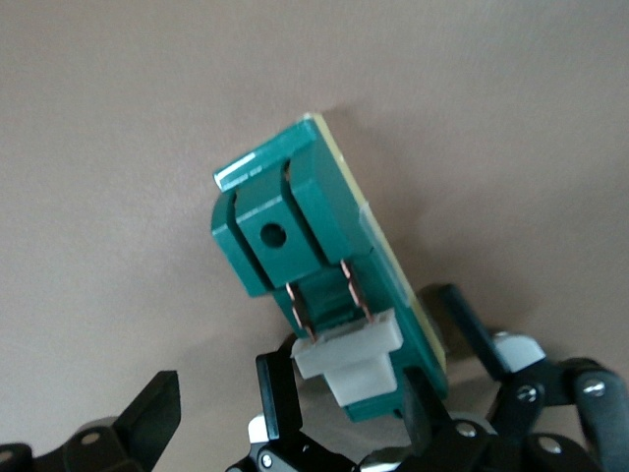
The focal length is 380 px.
<question>which one closer to camera, pixel (11, 135) or pixel (530, 378)?</question>
<answer>pixel (530, 378)</answer>
<question>farther from camera: pixel (602, 232) than pixel (197, 453)? (yes/no)</question>
<answer>no</answer>
<question>What's the distance to pixel (165, 98) from the camera position? Answer in centimetres.</question>
<answer>16.5 centimeters</answer>
<question>What is the depth value of pixel (318, 15)? Answer in centimetres.</question>
<answer>14.2 centimeters</answer>
